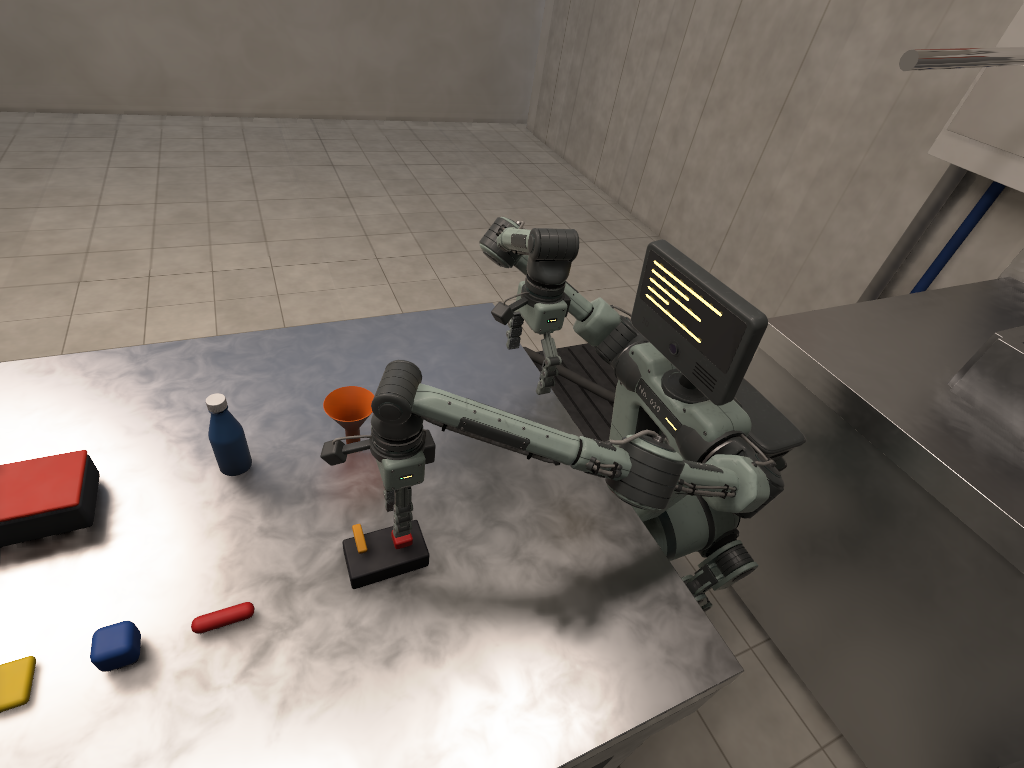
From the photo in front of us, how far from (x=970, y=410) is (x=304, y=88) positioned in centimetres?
536.4

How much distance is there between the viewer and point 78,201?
3253mm

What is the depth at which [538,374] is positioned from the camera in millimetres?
1232

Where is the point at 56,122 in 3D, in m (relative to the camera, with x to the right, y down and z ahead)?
(-3.525, -2.024, 4.080)

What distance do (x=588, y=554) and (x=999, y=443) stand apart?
108.2 centimetres

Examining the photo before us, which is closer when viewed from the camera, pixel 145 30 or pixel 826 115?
pixel 826 115

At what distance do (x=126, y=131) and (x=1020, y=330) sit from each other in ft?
17.935

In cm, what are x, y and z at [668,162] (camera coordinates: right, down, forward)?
(115.1, -162.9, 387.8)

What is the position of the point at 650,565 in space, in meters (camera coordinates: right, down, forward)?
(0.236, 0.309, 0.897)

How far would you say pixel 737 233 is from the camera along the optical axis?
11.256 ft

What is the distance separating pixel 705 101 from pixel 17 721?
13.430ft

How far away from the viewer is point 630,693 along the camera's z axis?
0.740m

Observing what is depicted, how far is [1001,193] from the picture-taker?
2.193 meters

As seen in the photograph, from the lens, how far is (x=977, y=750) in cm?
121.4

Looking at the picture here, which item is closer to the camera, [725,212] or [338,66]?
[725,212]

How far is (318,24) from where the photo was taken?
178.09 inches

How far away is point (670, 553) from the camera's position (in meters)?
1.310

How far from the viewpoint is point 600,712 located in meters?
0.717

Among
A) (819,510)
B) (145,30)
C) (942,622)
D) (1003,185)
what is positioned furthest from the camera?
(145,30)

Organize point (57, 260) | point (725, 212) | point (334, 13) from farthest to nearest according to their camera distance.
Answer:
point (334, 13) → point (725, 212) → point (57, 260)

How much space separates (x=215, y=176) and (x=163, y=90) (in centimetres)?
137.9

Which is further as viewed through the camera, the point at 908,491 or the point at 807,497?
the point at 807,497

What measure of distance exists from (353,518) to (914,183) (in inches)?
114.93
